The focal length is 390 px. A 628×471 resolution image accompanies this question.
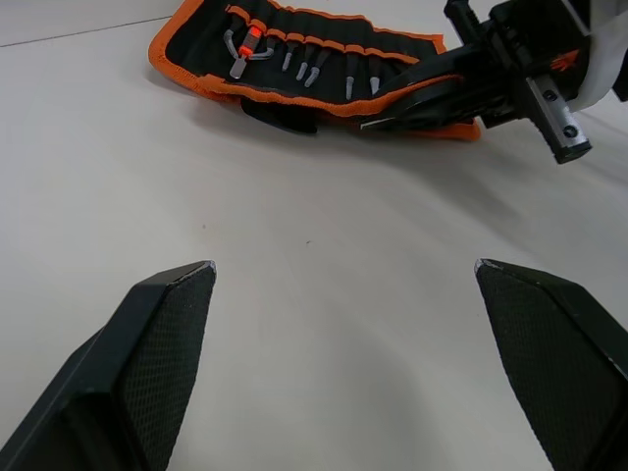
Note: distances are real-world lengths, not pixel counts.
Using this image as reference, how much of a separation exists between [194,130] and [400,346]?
169mm

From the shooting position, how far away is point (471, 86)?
0.200 m

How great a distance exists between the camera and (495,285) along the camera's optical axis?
0.306ft

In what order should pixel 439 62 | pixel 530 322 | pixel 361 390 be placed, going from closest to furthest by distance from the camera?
pixel 530 322
pixel 361 390
pixel 439 62

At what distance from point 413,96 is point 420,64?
1.9 centimetres

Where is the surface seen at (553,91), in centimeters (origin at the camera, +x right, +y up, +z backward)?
(11.2, 6.6, -17.9)

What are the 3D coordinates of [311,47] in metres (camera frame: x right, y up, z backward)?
(-0.002, 0.135, -0.278)

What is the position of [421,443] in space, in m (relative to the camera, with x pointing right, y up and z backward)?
(0.035, -0.069, -0.126)

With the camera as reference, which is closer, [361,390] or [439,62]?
[361,390]

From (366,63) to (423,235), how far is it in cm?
15.1

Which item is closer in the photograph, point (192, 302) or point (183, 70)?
point (192, 302)

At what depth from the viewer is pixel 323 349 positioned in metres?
0.146

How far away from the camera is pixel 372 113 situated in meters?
0.217

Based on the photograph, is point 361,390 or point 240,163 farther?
point 240,163

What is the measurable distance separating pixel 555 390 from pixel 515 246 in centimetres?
14.4

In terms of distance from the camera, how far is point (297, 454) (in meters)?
0.118

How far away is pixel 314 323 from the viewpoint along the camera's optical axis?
0.503 ft

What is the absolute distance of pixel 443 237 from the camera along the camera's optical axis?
0.639 ft

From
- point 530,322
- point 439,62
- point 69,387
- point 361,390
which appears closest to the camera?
point 69,387

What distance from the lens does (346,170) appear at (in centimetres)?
22.2

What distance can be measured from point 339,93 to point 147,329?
0.707ft

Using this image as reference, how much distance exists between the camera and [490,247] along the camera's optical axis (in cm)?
19.5

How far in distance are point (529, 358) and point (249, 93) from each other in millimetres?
192
